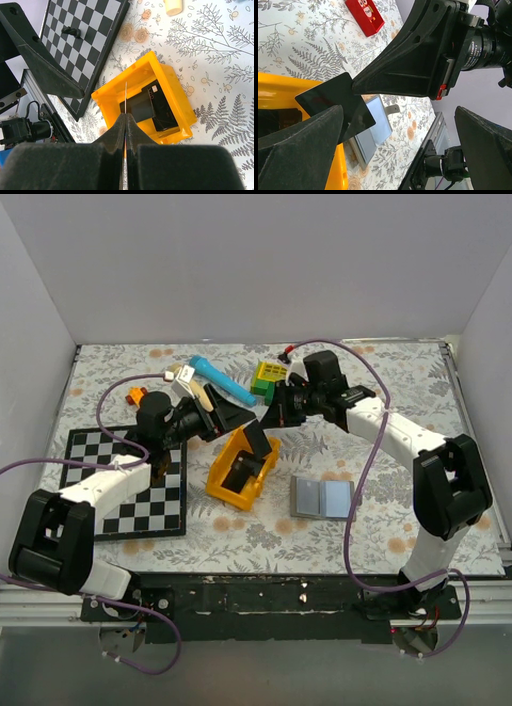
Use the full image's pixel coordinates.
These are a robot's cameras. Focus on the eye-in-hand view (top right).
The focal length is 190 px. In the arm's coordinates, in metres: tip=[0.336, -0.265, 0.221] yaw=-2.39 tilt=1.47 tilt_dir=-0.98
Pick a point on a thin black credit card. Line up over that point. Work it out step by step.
Thin black credit card: at (328, 96)
Spot straight below the gripper: (261, 141)
Offset right in the image ≈ -0.013 m, ignoring height (the point only appears right of the landing spot because of the viewpoint)
Offset up in the image ≈ 0.024 m
Image right, in the arm's axes = (cos(yaw), sin(yaw)) = (cos(-2.39), sin(-2.39)) = (-0.731, -0.683)
Image up, in the arm's axes = (-sin(yaw), cos(yaw)) = (0.683, -0.731)
Move = offset right × image right + offset up × image up = -0.013 × (-0.731, -0.683) + 0.024 × (0.683, -0.731) = (0.026, -0.009) m
Goal = tip + move = (0.336, -0.265) + (0.026, -0.009) = (0.362, -0.274) m
Distance to move = √(0.026² + (-0.009)²) = 0.028 m
Already lined up (within 0.02 m)? 0.028 ≥ 0.02, so no
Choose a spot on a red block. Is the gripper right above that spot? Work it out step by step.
Red block: at (364, 13)
Spot straight below the gripper: (261, 141)
Offset right in the image ≈ 0.100 m
Offset up in the image ≈ 0.314 m
Image right, in the arm's axes = (cos(yaw), sin(yaw)) = (cos(-2.39), sin(-2.39)) = (-0.731, -0.683)
Image up, in the arm's axes = (-sin(yaw), cos(yaw)) = (0.683, -0.731)
Move = offset right × image right + offset up × image up = 0.100 × (-0.731, -0.683) + 0.314 × (0.683, -0.731) = (0.141, -0.298) m
Goal = tip + move = (0.336, -0.265) + (0.141, -0.298) = (0.477, -0.563) m
Distance to move = √(0.141² + (-0.298)²) = 0.330 m
Lined up (within 0.02 m)? 0.330 ≥ 0.02, so no
